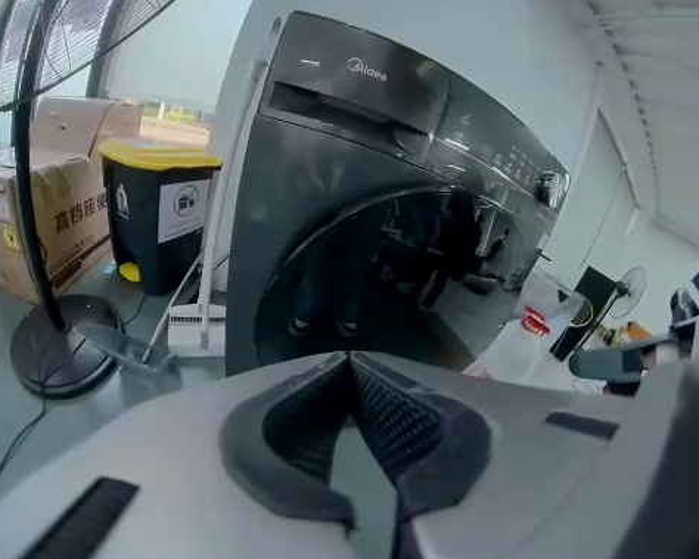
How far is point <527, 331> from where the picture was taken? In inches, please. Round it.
29 in or so.
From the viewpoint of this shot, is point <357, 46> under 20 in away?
Yes.
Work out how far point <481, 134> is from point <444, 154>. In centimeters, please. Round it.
That's roughly 7 cm.
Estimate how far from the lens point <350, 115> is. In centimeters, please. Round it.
20 cm from the camera.
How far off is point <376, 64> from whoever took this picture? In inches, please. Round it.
Depth: 7 in.
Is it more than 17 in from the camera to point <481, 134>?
No.
